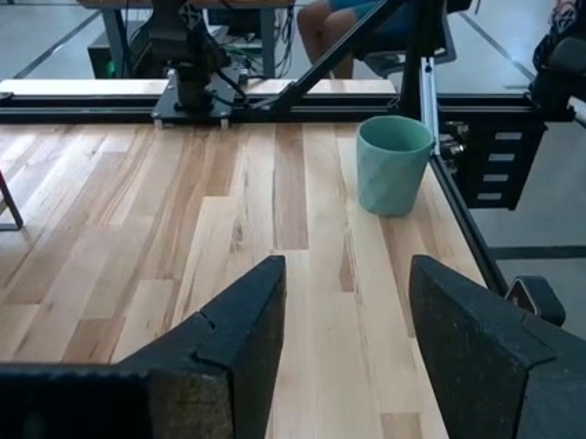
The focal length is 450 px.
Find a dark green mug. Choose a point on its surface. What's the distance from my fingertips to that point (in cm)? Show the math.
Where the fingertips would meet: pixel (354, 276), depth: about 11.0 cm
Dark green mug: pixel (395, 140), depth: about 56.2 cm
Ahead = object depth - fingertip depth = 56.2 - 11.0 = 45.2 cm
Right of the fingertips: about 9.3 cm
Down from the fingertips: about -9.3 cm
Straight-line distance = sqrt(ahead^2 + right^2 + down^2) = sqrt(45.2^2 + 9.3^2 + (-9.3)^2) = 47.1 cm
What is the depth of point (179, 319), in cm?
42.4
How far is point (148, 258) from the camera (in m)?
0.489
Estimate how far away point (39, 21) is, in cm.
434.1
